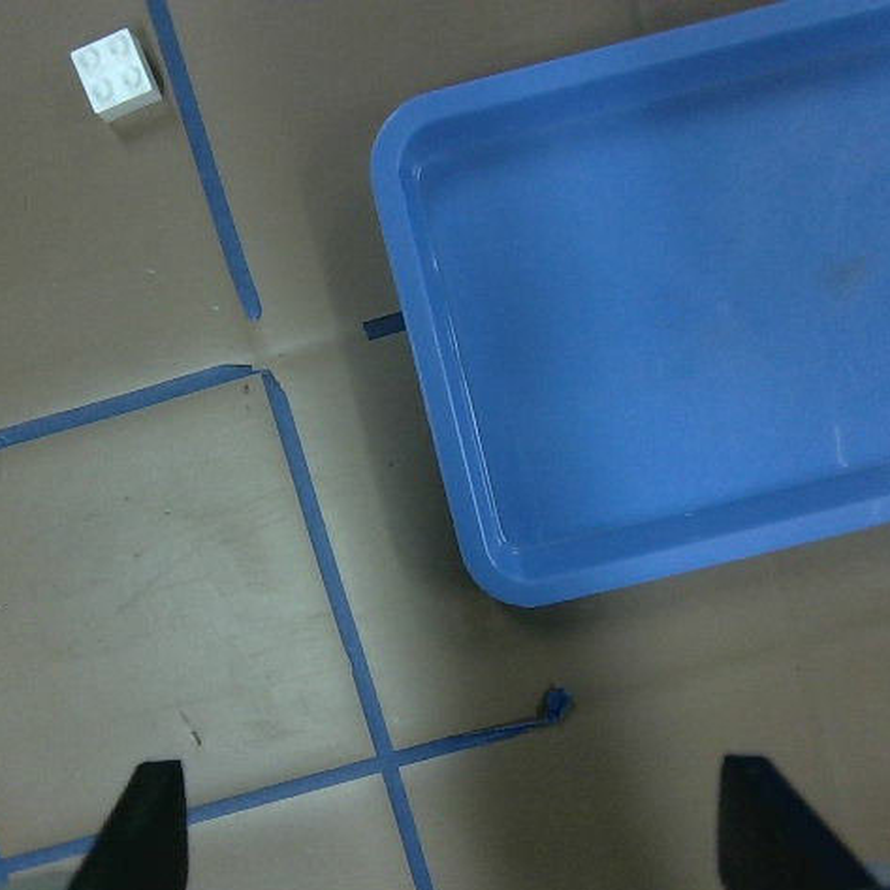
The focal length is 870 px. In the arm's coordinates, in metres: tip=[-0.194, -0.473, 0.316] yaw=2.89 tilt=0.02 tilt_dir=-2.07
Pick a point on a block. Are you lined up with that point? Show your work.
Block: pixel (113, 70)
Spot straight below the gripper: (413, 504)
Gap right in the picture ~ -0.145 m
Gap up in the picture ~ 0.227 m
Picture right, in the arm's axes = (cos(yaw), sin(yaw)) = (cos(2.89), sin(2.89)) = (-0.969, 0.249)
Picture up, in the arm's axes = (-sin(yaw), cos(yaw)) = (-0.249, -0.969)
Move = gap right * picture right + gap up * picture up = -0.145 * (-0.969, 0.249) + 0.227 * (-0.249, -0.969) = (0.084, -0.256) m
Target = tip + move = (-0.194, -0.473) + (0.084, -0.256) = (-0.110, -0.729) m
Length of the move = sqrt(0.084**2 + (-0.256)**2) = 0.269 m
Lined up (within 0.02 m)? 0.269 >= 0.02, so no
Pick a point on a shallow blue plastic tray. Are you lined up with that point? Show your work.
Shallow blue plastic tray: pixel (687, 253)
Spot straight below the gripper: (413, 504)
Gap right in the picture ~ 0.149 m
Gap up in the picture ~ 0.132 m
Picture right, in the arm's axes = (cos(yaw), sin(yaw)) = (cos(2.89), sin(2.89)) = (-0.969, 0.249)
Picture up, in the arm's axes = (-sin(yaw), cos(yaw)) = (-0.249, -0.969)
Move = gap right * picture right + gap up * picture up = 0.149 * (-0.969, 0.249) + 0.132 * (-0.249, -0.969) = (-0.177, -0.091) m
Target = tip + move = (-0.194, -0.473) + (-0.177, -0.091) = (-0.371, -0.564) m
Length of the move = sqrt((-0.177)**2 + (-0.091)**2) = 0.199 m
Lined up (within 0.02 m)? 0.199 >= 0.02, so no
